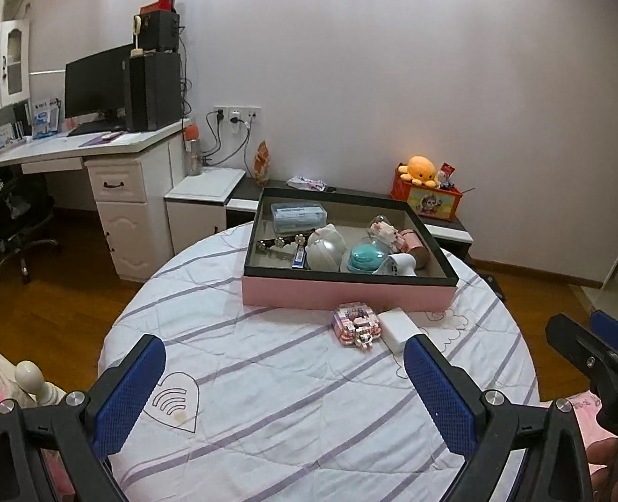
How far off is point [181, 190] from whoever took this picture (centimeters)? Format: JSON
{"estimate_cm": 123.1}
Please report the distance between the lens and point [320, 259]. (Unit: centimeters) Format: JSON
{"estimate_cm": 34.9}
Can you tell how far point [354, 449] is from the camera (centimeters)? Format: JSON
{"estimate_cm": 21.1}
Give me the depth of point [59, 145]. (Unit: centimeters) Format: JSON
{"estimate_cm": 97.0}
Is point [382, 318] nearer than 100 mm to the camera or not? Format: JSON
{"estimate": false}
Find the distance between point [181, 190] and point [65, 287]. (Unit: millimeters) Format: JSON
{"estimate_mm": 874}
